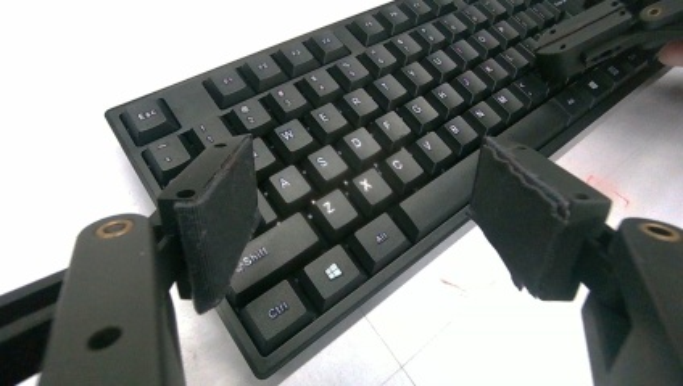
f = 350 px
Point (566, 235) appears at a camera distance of 7 centimeters.
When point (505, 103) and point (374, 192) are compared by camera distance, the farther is point (505, 103).
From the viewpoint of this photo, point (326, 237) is 14 centimeters away.
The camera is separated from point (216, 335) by 13 centimeters.
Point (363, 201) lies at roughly 15 centimeters from the camera.
